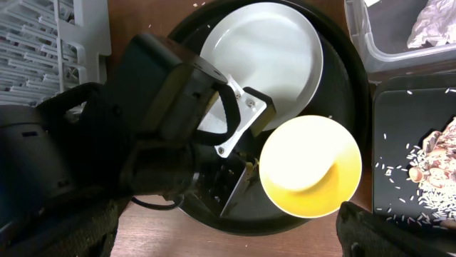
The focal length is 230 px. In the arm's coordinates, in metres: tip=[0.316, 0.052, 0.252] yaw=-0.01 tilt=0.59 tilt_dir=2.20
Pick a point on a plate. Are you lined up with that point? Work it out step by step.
Plate: pixel (261, 46)
Where the gripper would land: (290, 161)
Offset right in the picture ≈ -0.044 m
Offset up in the picture ≈ 0.168 m
Picture right, in the arm's axes = (cos(yaw), sin(yaw)) = (cos(-0.01), sin(-0.01)) = (1.000, -0.010)
Picture up, in the arm's axes = (-sin(yaw), cos(yaw)) = (0.010, 1.000)
Move = offset right × picture right + offset up × picture up = -0.044 × (1.000, -0.010) + 0.168 × (0.010, 1.000) = (-0.042, 0.168) m
New position = tip + move = (0.316, 0.052) + (-0.042, 0.168) = (0.274, 0.220) m
Distance to move = √((-0.042)² + 0.168²) = 0.173 m
Lined up (within 0.02 m)? 0.173 ≥ 0.02, so no
